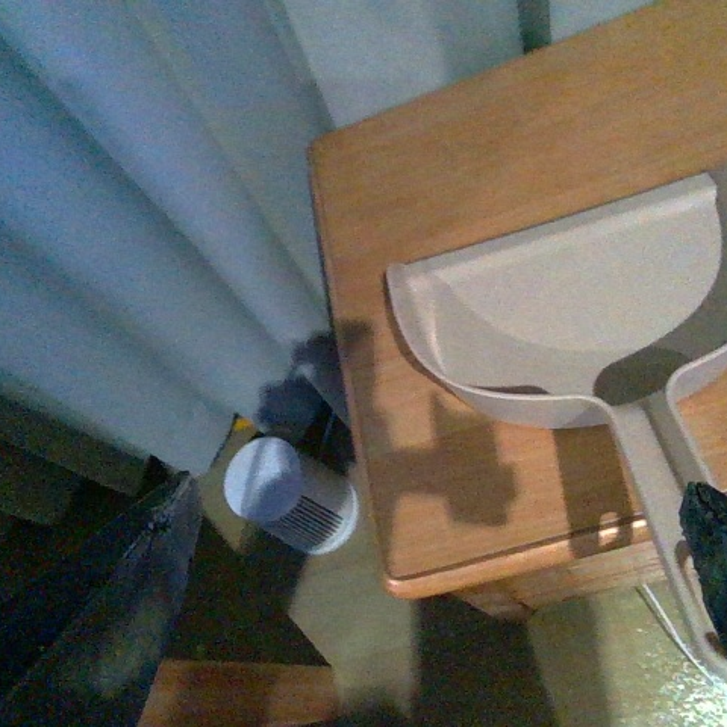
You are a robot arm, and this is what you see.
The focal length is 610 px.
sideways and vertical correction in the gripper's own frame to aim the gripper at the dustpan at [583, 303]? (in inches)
right 4.8 inches, down 3.5 inches
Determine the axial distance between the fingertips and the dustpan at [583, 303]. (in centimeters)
28.5 centimeters
